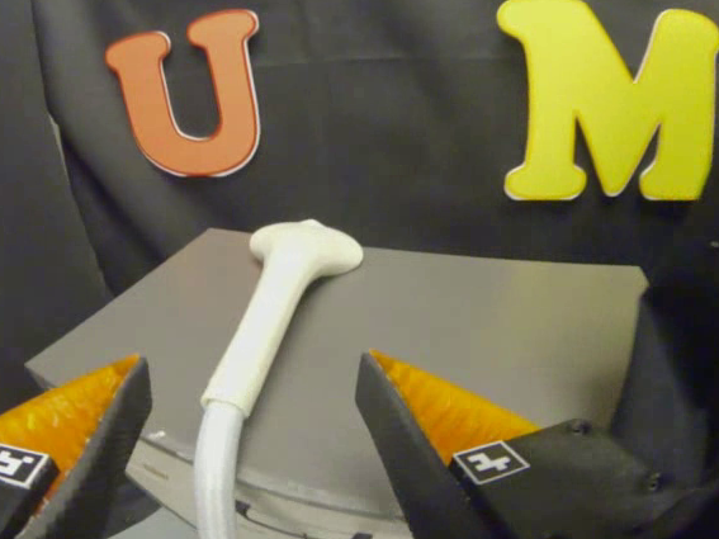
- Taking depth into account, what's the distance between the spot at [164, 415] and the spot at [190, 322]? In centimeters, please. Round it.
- About 10 cm, straight-line.
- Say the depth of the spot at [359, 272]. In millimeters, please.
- That's 358 mm.
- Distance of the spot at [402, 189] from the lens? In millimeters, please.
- The depth is 577 mm.
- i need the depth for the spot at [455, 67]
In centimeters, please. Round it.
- Close to 47 cm.
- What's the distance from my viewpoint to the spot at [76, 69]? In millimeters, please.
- 476 mm or so.
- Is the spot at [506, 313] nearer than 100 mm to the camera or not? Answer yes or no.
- No
